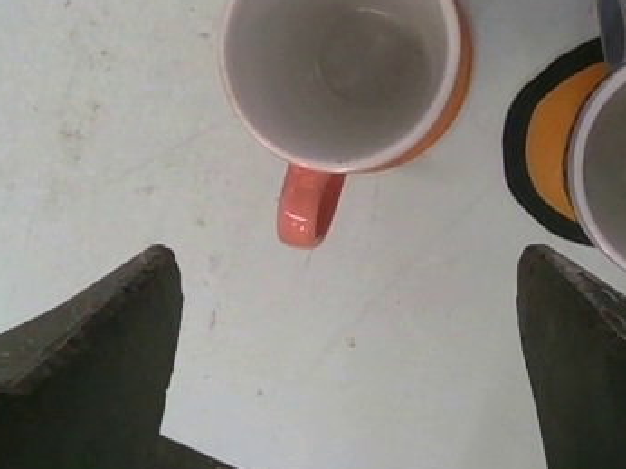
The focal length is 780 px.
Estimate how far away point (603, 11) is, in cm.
26.0
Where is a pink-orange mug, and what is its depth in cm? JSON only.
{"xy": [344, 35], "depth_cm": 29.9}
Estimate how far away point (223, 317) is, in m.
0.33
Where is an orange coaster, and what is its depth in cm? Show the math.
Location: (547, 107)
Opposite edges: (543, 225), (559, 59)
Span in the image = √((559 − 543)² + (225 − 59)²) = 167 px
Real span ≈ 6.5 cm
Depth = focal length × real span / span in the image = 780 × 6.5 / 167 = 30.4 cm
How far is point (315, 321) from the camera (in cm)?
32.3
